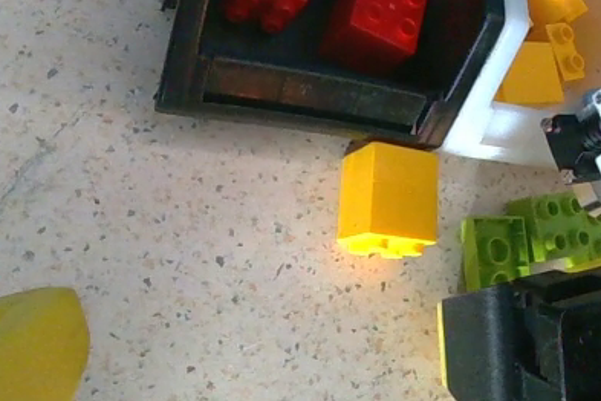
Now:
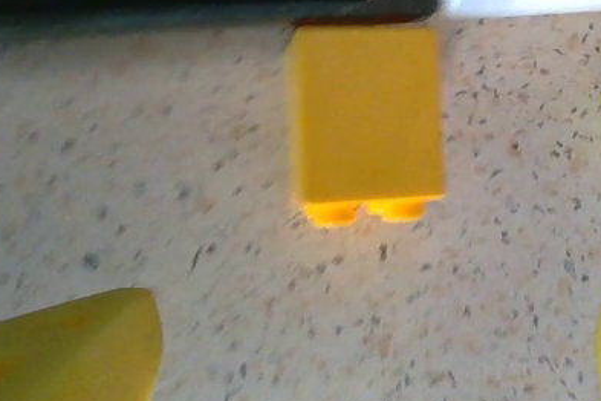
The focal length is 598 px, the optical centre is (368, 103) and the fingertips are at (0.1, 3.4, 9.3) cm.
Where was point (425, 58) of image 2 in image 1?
[432, 170]
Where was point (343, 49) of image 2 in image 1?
[395, 157]
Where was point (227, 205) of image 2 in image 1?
[300, 241]
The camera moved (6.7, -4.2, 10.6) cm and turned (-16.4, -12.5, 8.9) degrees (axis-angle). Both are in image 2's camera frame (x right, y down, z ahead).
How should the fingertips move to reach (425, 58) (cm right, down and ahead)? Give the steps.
Same point in image 1: (432, 170)
Lens distortion: small
Corrected for the turn = (432, 170) rotated by (16.4, 12.5, -8.9) degrees = (568, -26)
Parallax in x = 568 - 425 = 143 px
Pixels from centre = 568 - 368 = 200 px
Depth = (focal length * move right - pixels from centre * move ahead) / parallax = (598 * 6.7 - 200 * 10.6) / 143 = (4006.6 - 2120) / 143 = 1886.6 / 143 = 13.2 cm
Right of the camera = (x - centre x) * depth / focal length = (425 - 368) * 13.2 / 598 = 1.3 cm
Down from the camera = (y - centre y) * depth / focal length = (58 - 103) * 13.2 / 598 = -1.0 cm
Offset = (right, down, depth) - fingertips = (1.3, -1.0, 13.2) - (0.1, 3.4, 9.3) = (1.2, -4.4, 3.9) cm
Between the fingers? no
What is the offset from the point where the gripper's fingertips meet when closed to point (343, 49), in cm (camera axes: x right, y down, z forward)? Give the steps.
Same point in image 1: (395, 157)
Lens distortion: small
Corrected for the turn = (395, 157) rotated by (16.4, 12.5, -8.9) degrees = (526, -33)
Parallax in x = 526 - 343 = 183 px
Pixels from centre = 526 - 368 = 158 px
Depth = (focal length * move right - pixels from centre * move ahead) / parallax = (598 * 6.7 - 158 * 10.6) / 183 = (4006.6 - 1674.8) / 183 = 2331.8 / 183 = 12.7 cm
Right of the camera = (x - centre x) * depth / focal length = (343 - 368) * 12.7 / 598 = -0.5 cm
Down from the camera = (y - centre y) * depth / focal length = (49 - 103) * 12.7 / 598 = -1.1 cm
Offset = (right, down, depth) - fingertips = (-0.5, -1.1, 12.7) - (0.1, 3.4, 9.3) = (-0.6, -4.5, 3.4) cm
Between the fingers? no
